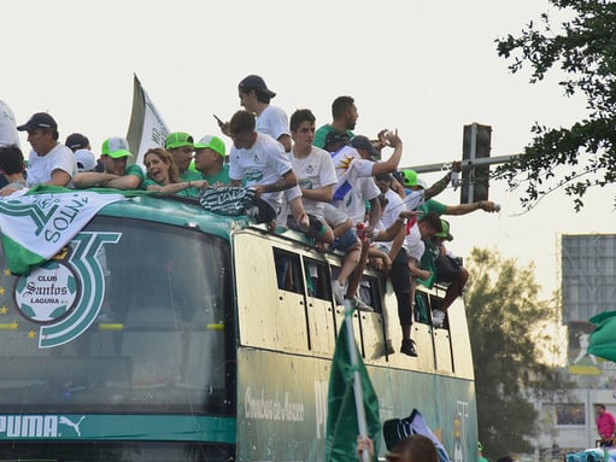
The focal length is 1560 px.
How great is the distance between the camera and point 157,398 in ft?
36.8

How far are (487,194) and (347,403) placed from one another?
10142mm

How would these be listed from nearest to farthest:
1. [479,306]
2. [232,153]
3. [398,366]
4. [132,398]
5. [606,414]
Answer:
1. [132,398]
2. [232,153]
3. [398,366]
4. [606,414]
5. [479,306]

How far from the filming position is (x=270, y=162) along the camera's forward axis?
1335 centimetres

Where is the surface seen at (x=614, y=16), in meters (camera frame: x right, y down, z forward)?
(2.84, -1.99, 14.59)

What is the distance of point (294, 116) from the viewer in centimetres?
1419

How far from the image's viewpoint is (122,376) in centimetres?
1129

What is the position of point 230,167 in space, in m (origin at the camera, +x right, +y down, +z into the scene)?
(-0.67, -0.56, 13.58)

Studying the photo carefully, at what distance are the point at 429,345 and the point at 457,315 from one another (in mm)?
1850

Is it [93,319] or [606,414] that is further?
[606,414]

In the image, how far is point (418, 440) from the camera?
7154 mm

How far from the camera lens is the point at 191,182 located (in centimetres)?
1345

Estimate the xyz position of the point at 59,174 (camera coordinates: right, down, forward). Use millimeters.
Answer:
(-2178, -496, 13585)

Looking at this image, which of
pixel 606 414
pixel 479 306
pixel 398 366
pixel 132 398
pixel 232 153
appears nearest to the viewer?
pixel 132 398

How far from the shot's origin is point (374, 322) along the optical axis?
15.3 metres

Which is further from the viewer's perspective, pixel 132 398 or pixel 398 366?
pixel 398 366

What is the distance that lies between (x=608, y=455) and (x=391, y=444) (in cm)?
1448

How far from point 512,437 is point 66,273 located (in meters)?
56.1

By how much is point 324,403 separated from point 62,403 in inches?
122

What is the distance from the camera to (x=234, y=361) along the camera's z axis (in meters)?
11.4

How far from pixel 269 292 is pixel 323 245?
5.54ft

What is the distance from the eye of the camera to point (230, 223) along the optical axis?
473 inches
